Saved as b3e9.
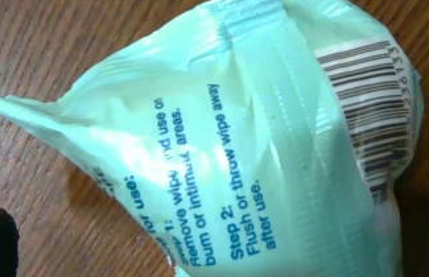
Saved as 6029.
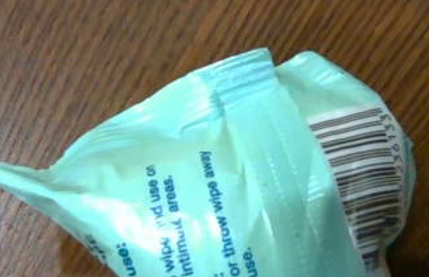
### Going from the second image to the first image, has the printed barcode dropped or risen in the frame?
Risen.

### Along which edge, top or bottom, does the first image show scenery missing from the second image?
Bottom.

